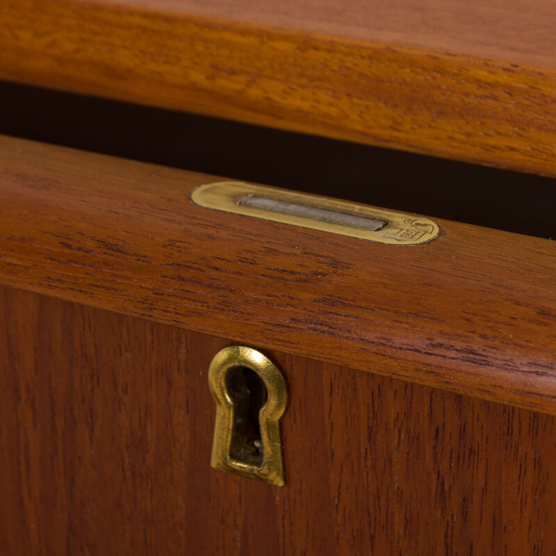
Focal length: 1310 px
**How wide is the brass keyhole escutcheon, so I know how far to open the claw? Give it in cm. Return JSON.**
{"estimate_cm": 1.1}

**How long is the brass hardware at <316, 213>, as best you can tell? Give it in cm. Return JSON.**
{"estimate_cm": 4.1}

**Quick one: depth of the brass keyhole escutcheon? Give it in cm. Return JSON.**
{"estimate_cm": 21.9}

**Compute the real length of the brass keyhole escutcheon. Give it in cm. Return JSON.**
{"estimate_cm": 2.2}

